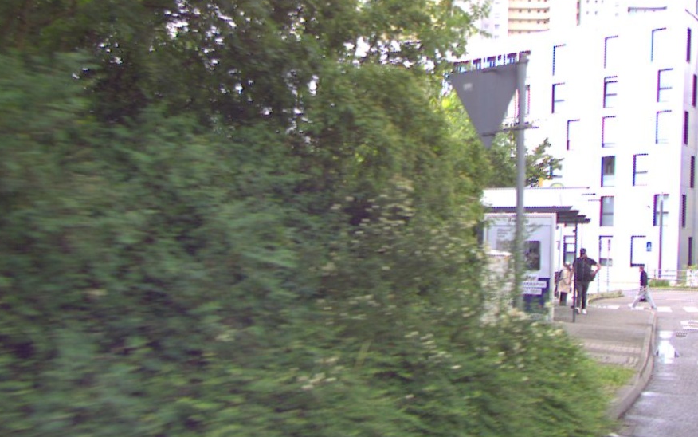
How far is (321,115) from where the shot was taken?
7.07 metres

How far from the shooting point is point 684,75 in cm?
5727

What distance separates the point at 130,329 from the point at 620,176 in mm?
59218

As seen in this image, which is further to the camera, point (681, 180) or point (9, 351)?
point (681, 180)

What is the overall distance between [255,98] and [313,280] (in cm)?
350

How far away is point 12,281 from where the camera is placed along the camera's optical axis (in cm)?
366

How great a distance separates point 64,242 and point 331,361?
1.78m

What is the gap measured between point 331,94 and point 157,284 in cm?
372

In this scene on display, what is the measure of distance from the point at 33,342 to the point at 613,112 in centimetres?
6090

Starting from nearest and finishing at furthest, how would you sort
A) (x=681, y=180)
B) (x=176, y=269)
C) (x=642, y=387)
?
1. (x=176, y=269)
2. (x=642, y=387)
3. (x=681, y=180)

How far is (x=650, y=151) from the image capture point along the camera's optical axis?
192 ft

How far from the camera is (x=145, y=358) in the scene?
12.6 ft

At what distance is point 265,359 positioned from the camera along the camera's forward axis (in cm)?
427

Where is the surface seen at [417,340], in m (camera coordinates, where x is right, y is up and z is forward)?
(0.39, -0.69, 4.67)

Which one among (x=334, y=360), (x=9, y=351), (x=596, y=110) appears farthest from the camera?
(x=596, y=110)

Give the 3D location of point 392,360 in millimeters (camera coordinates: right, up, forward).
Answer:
(244, -804, 4655)

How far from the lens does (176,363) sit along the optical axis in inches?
166

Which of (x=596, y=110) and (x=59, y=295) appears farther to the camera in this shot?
(x=596, y=110)

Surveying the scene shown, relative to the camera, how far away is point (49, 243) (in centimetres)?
373

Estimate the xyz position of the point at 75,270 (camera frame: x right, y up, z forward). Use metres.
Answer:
(-1.49, -0.27, 4.16)

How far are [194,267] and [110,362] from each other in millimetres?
721

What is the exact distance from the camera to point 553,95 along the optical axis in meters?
63.8

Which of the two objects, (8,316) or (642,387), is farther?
(642,387)
